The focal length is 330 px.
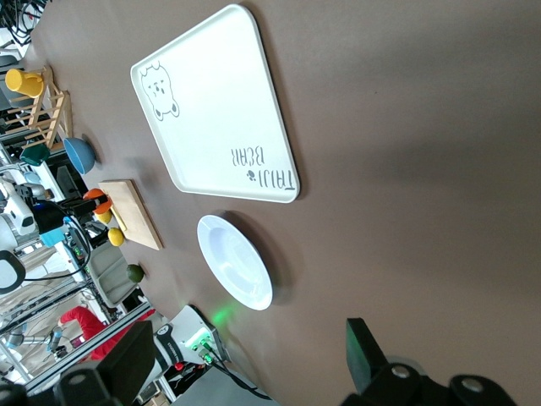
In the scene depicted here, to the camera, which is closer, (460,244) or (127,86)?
(460,244)

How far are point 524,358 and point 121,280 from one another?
2.086 metres

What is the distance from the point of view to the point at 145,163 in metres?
0.835

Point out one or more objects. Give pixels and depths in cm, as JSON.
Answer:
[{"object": "plate", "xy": [235, 262], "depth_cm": 69.8}]

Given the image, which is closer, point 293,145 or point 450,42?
point 450,42

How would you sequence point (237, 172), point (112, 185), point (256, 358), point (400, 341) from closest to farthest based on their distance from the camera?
point (400, 341) → point (237, 172) → point (256, 358) → point (112, 185)

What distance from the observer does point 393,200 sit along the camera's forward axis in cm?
36.6

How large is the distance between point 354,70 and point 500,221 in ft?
0.651

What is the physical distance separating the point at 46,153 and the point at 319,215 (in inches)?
45.50

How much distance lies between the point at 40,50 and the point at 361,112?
1150 mm

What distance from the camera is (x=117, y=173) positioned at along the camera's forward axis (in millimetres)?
1048

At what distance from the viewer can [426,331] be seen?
0.418 meters

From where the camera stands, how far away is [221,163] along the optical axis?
57.6cm

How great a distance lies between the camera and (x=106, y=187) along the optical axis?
1141 mm

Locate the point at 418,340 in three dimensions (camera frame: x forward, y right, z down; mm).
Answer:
(435, 195, 182)

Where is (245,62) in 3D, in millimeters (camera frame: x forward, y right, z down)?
(425, -35, -185)

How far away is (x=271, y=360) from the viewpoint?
830mm

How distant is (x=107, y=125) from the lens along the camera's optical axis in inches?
35.65
